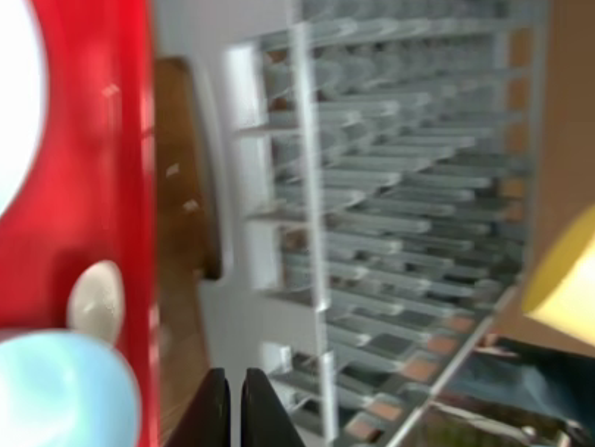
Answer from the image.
Prompt: For this image, determine the depth of the point at [517, 165]. Tell me briefly.
Response: Relative to the camera, the point at [517, 165] sits at a depth of 639 mm.

Prompt: So how far away from us is the point at [52, 431] in this picture? Tell me briefly.
Response: Along the camera's viewing axis, the point at [52, 431] is 253 mm out.

Prompt: Work out how far the point at [470, 340] is from the camera's viewpoint. Tell me briefly.
Response: The range from the camera to the point at [470, 340] is 524 mm.

